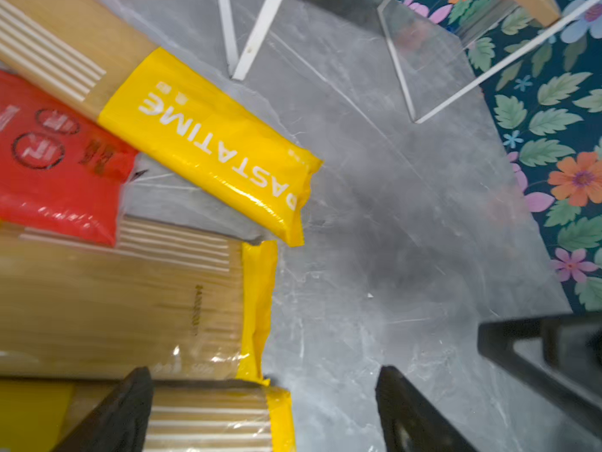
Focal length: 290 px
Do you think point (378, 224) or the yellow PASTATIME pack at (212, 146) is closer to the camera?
The nearer one is the yellow PASTATIME pack at (212, 146).
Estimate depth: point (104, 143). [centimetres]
Looks like 16.1 cm.
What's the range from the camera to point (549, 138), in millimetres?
Point (549, 138) sits about 607 mm away.
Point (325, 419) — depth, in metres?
Roughly 0.215 m.
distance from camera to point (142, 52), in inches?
I'd say 7.4 in.
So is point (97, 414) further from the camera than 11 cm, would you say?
no
